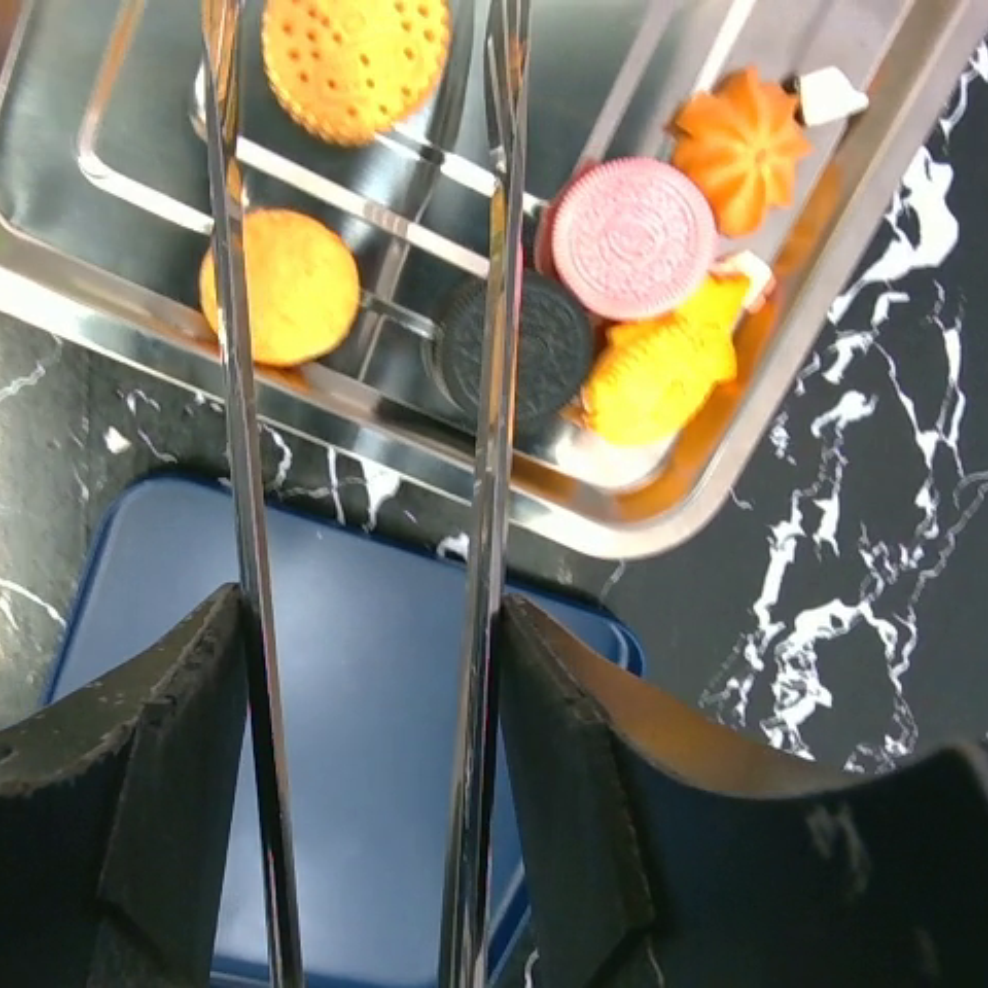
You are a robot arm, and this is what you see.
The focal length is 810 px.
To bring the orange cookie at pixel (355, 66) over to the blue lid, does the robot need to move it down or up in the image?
Down.
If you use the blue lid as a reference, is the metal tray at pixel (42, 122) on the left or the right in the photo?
Left.
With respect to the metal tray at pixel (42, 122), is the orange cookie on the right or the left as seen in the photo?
Right.
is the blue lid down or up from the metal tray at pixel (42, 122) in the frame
Down.
